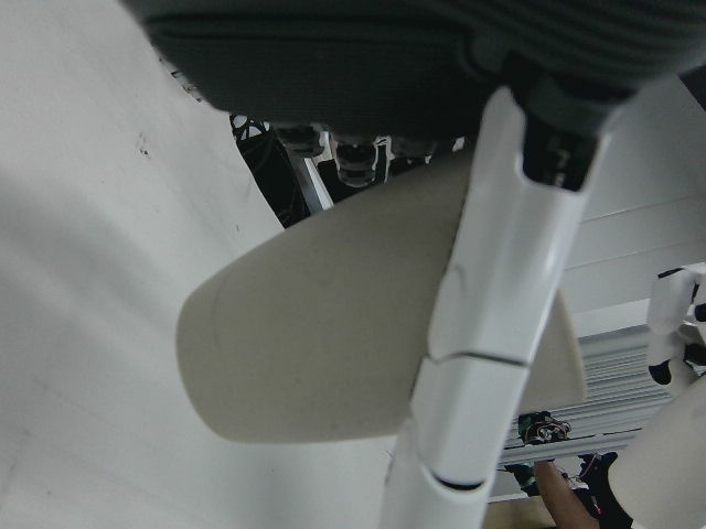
So how far away from us is the spot at (471,177) in this picture?
A. 8 cm
B. 4 cm
C. 5 cm
D. 2 cm
A
The spot at (532,31): less than 9.1 cm from camera?
A. Yes
B. No
A
Find the depth of the spot at (485,460).
A. 22 cm
B. 9 cm
C. 35 cm
D. 14 cm
B
Could you estimate how far the spot at (256,459) is from the camera?
A. 32 cm
B. 46 cm
C. 66 cm
D. 95 cm
B
Compared with the spot at (237,241), is the spot at (494,274) farther from the camera?
A. No
B. Yes
A
